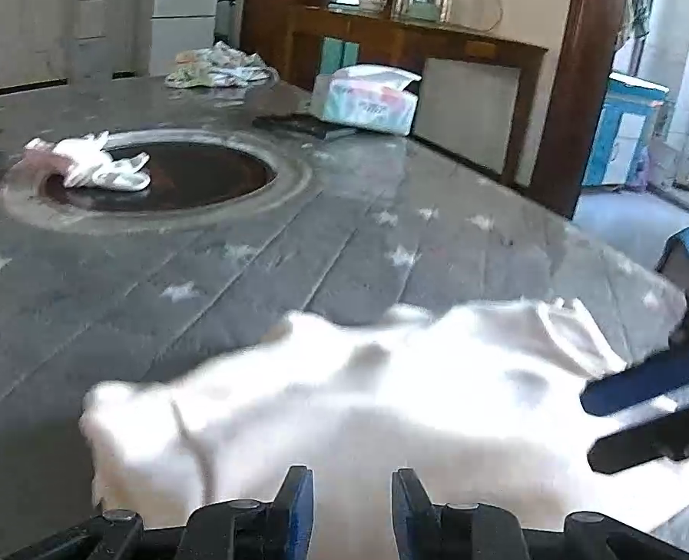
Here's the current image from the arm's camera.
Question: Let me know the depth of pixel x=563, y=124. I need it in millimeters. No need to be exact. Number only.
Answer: 2205

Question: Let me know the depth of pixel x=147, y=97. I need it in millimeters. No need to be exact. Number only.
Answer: 854

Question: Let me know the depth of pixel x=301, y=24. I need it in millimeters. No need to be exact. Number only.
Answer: 2231

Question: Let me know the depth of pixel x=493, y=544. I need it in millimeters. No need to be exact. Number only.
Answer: 82

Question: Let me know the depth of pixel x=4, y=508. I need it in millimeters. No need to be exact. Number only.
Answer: 186

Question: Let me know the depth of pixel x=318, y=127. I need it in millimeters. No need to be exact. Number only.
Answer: 706

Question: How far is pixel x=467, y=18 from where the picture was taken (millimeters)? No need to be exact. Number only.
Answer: 2416

